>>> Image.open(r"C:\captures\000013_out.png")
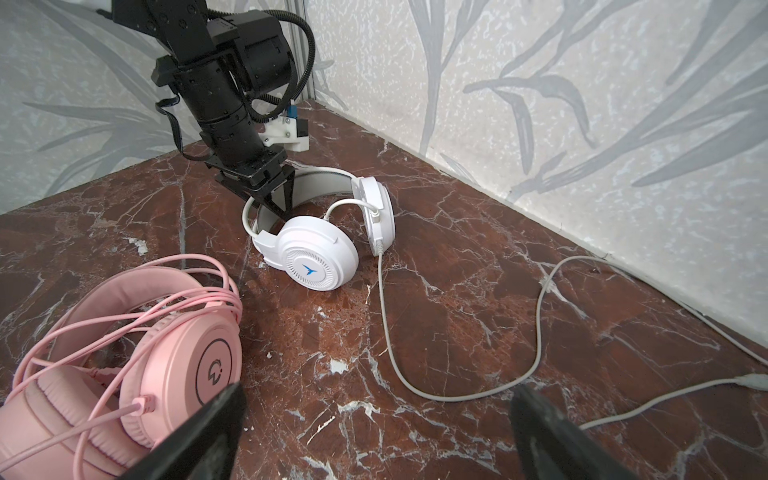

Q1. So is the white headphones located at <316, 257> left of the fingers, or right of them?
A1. left

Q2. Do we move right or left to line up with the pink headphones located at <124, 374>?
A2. left

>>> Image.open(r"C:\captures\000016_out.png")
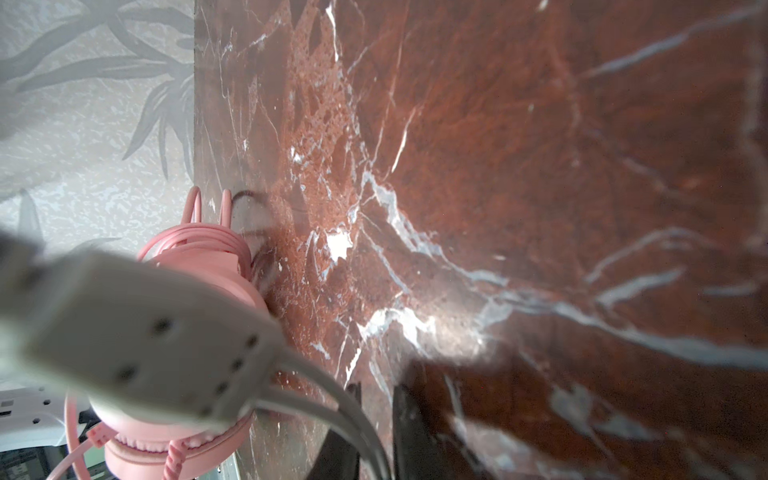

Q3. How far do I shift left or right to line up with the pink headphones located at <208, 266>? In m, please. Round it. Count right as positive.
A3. -0.11

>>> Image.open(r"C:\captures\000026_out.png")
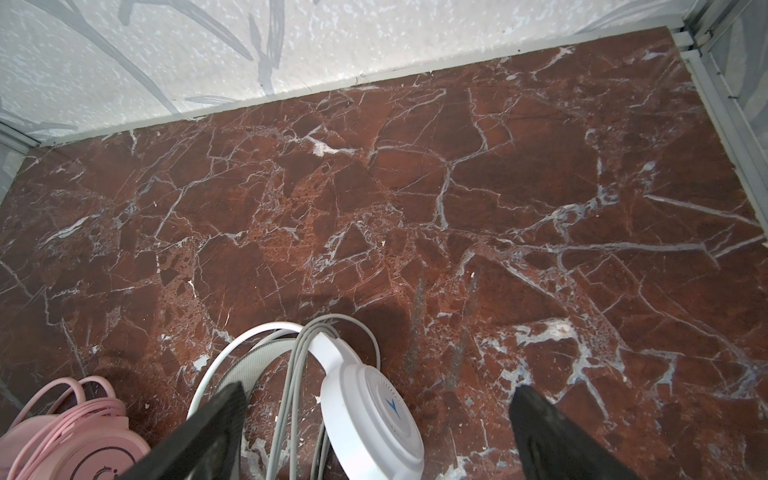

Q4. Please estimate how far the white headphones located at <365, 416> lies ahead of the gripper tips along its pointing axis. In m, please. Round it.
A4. 0.05

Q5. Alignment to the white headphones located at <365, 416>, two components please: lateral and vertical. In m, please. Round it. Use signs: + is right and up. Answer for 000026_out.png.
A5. +0.00, -0.09

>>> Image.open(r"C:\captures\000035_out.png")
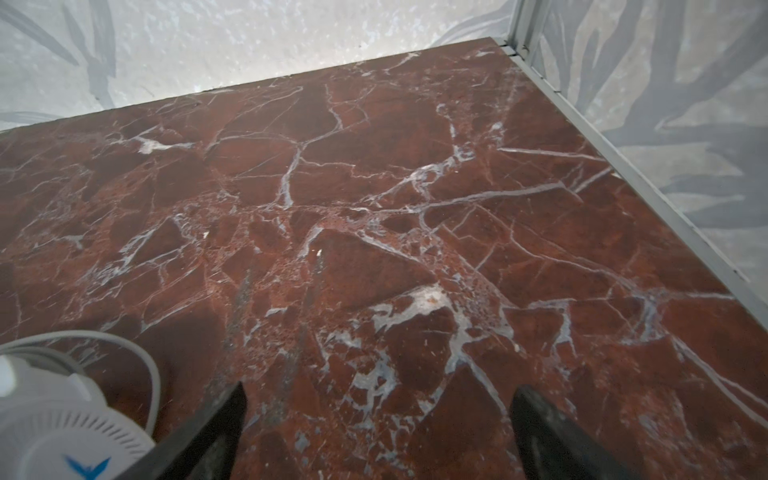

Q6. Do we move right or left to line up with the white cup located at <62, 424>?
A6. left

